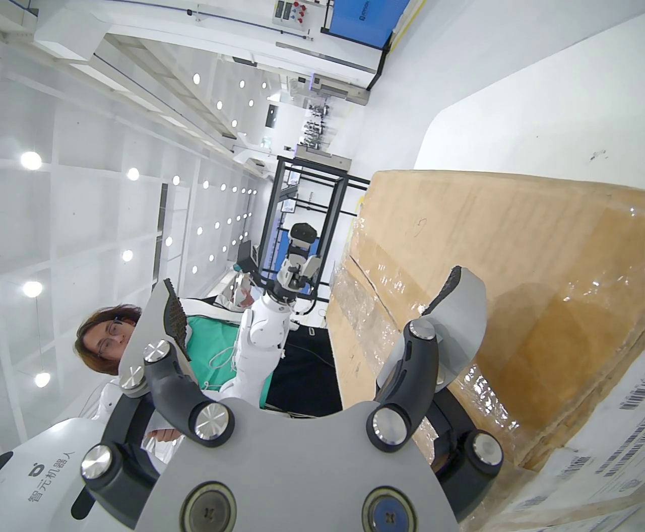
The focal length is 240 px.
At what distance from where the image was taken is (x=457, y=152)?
41.4 cm

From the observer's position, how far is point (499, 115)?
1.078 ft

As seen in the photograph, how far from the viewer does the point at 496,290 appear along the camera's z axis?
119mm

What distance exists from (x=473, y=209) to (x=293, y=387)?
1010mm

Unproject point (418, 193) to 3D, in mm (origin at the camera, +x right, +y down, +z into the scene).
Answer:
(90, -57, 199)

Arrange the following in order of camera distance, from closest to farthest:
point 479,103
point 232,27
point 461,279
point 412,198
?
1. point 461,279
2. point 412,198
3. point 479,103
4. point 232,27

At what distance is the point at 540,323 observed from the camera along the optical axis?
0.324 feet

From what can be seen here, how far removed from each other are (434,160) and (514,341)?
476 millimetres

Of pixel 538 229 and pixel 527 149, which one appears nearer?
pixel 538 229

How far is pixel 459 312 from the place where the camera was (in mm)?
84

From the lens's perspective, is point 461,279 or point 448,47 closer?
point 461,279

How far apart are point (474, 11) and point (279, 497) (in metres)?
2.681

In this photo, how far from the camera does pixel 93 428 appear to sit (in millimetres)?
401

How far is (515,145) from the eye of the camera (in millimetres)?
291

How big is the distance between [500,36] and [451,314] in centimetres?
210.0

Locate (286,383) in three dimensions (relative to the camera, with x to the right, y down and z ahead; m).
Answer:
(-0.096, 0.486, 0.972)

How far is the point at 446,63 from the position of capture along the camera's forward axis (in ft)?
6.112
